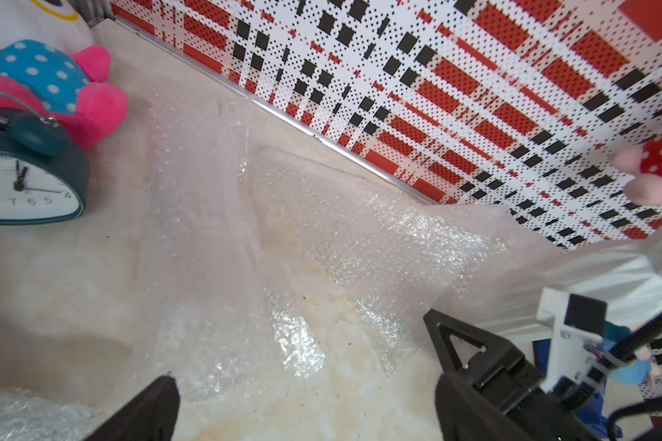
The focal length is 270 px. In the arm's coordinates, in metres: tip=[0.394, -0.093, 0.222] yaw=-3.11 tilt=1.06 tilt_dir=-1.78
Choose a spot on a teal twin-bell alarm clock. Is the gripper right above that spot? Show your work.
Teal twin-bell alarm clock: pixel (15, 174)
Spot straight below the gripper: (220, 401)
Error right in the picture ≈ -0.191 m
Error up in the picture ≈ 0.147 m
Picture right, in the arm's axes = (cos(yaw), sin(yaw)) = (cos(-3.11), sin(-3.11)) = (-1.000, -0.032)
Picture up, in the arm's axes = (-sin(yaw), cos(yaw)) = (0.032, -1.000)
Move = error right · picture right + error up · picture up = -0.191 · (-1.000, -0.032) + 0.147 · (0.032, -1.000) = (0.196, -0.141) m
Goal = tip + move = (0.394, -0.093) + (0.196, -0.141) = (0.590, -0.234) m
Length of the move = √(0.196² + (-0.141)²) = 0.241 m
Lined up (within 0.02 m)? 0.241 ≥ 0.02, so no
